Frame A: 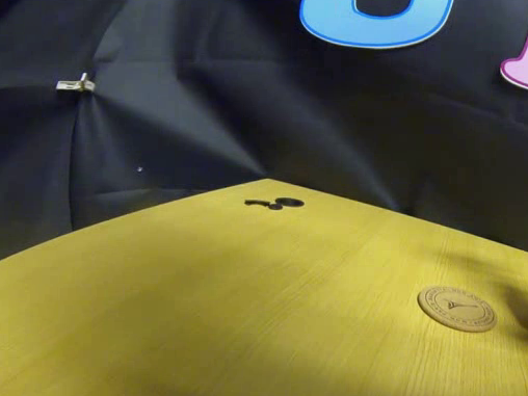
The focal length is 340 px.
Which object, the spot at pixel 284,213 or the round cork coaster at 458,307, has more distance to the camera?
The spot at pixel 284,213.
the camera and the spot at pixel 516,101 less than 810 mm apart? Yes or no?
Yes.
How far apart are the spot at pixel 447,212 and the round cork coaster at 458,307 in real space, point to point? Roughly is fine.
344 mm.
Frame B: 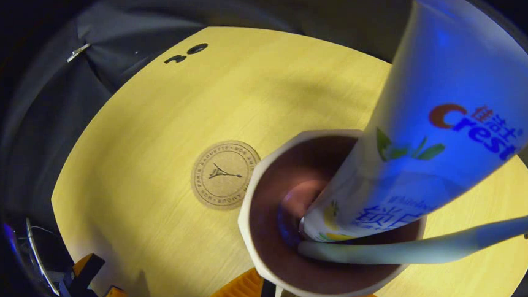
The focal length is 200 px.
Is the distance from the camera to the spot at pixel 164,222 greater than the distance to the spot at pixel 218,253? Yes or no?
Yes.
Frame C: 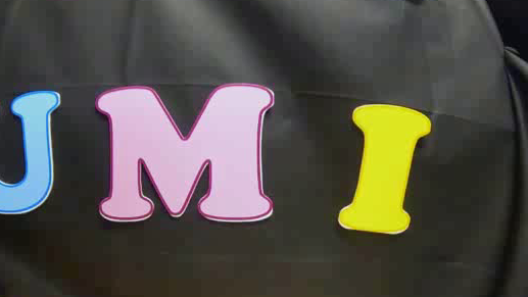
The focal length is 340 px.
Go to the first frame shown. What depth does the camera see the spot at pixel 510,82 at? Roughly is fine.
425 mm.
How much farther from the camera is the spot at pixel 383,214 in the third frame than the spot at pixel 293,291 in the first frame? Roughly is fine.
377 mm.
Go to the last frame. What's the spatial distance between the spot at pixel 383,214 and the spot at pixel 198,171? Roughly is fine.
410 mm.
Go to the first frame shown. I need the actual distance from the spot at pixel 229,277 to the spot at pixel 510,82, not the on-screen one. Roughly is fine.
547 mm.
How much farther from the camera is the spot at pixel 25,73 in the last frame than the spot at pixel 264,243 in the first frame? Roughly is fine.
198 mm.
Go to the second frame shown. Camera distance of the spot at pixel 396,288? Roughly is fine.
121 mm.
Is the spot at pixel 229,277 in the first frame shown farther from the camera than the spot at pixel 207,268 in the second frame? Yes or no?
Yes.
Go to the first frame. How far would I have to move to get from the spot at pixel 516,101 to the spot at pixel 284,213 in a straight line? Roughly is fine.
450 mm.
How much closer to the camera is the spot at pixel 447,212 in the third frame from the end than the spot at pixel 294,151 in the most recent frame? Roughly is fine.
103 mm.
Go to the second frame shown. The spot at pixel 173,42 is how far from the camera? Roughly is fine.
542 mm.
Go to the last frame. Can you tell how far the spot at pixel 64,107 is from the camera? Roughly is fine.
629 mm.
